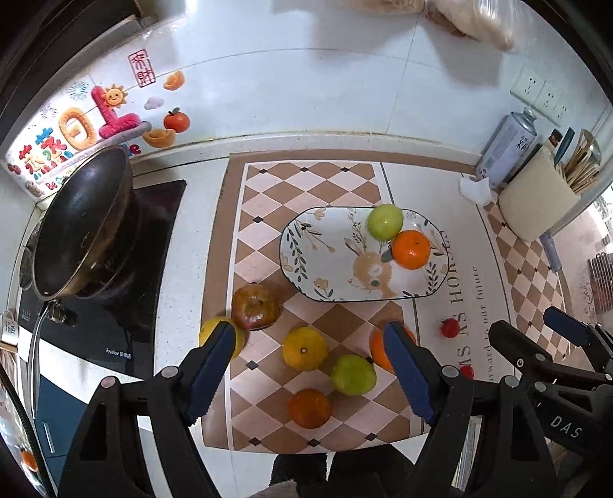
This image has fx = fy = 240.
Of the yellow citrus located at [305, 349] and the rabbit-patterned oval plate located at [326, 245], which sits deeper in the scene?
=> the rabbit-patterned oval plate
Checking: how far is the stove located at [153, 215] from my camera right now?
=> roughly 41.0 centimeters
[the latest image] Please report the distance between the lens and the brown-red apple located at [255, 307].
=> roughly 28.9 centimeters
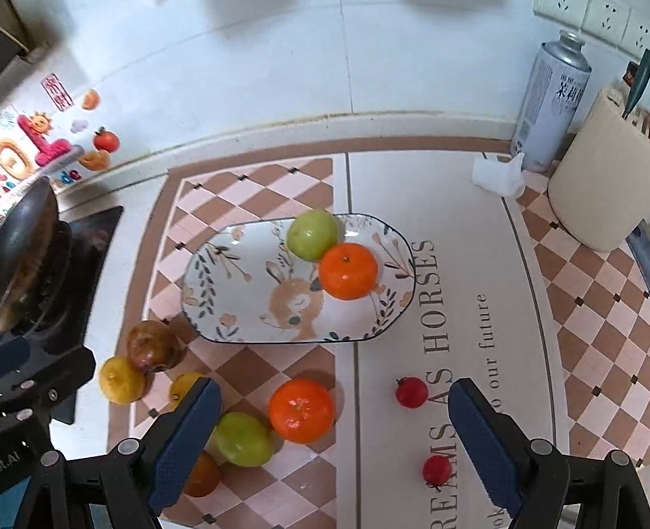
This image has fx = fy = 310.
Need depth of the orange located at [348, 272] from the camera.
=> roughly 31.6 centimeters
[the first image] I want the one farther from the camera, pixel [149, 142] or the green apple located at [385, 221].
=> pixel [149, 142]
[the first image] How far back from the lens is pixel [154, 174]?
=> roughly 46.5 centimeters
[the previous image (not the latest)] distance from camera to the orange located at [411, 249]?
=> roughly 32.6 centimeters
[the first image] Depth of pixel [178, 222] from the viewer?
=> roughly 40.6 centimeters
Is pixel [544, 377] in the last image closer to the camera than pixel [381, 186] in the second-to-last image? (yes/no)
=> yes
